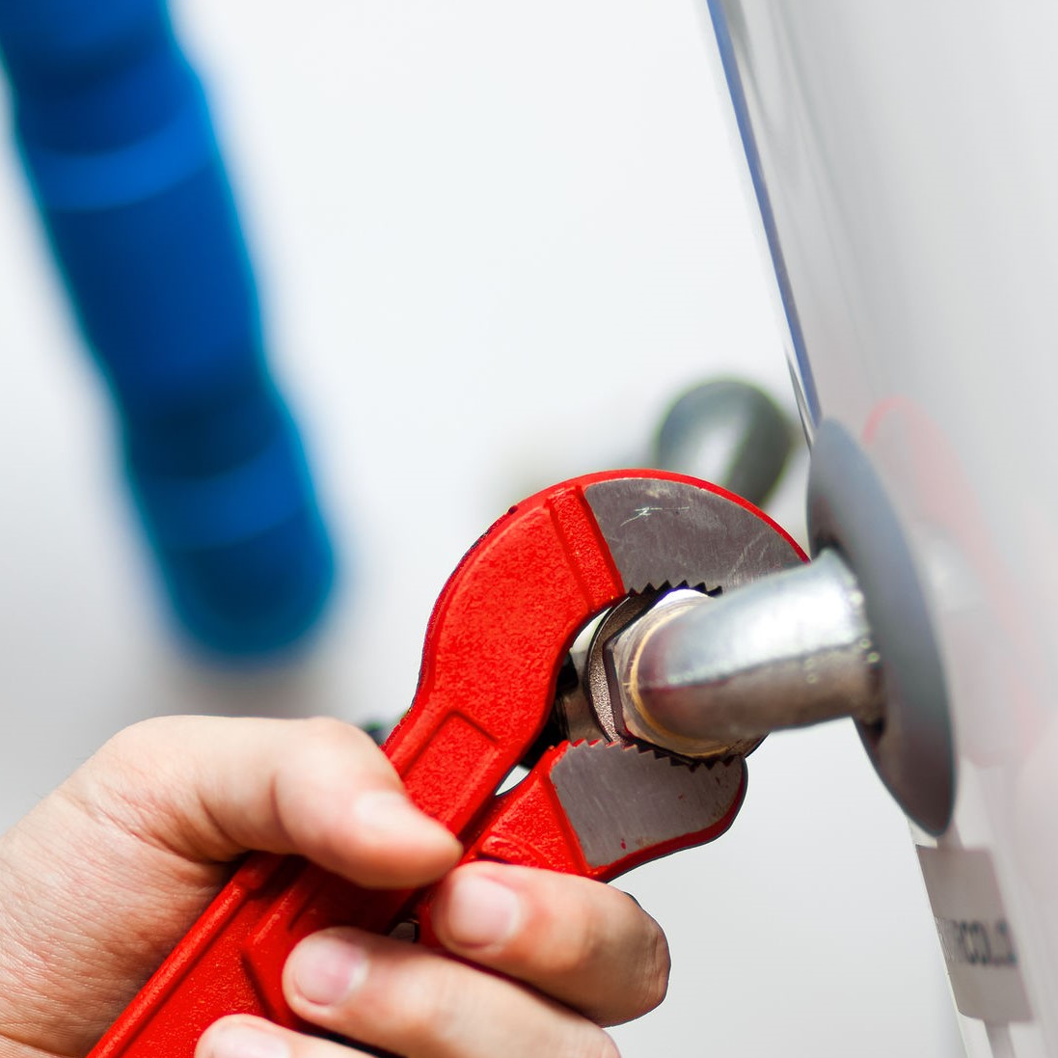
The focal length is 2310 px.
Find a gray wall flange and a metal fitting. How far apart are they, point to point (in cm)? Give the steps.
Gray wall flange: at (891, 624), depth ≈ 32.8 cm
Metal fitting: at (749, 662), depth ≈ 33.3 cm
Offset across the image ≈ 2.0 cm
Depth offset = 33.3 - 32.8 = 0.5 cm
Total distance = √(offset across the image² + depth offset²) = √(2.0² + 0.5²) = 2.1 cm
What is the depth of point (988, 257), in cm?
30.1
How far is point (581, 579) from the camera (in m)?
0.378
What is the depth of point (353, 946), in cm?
39.7
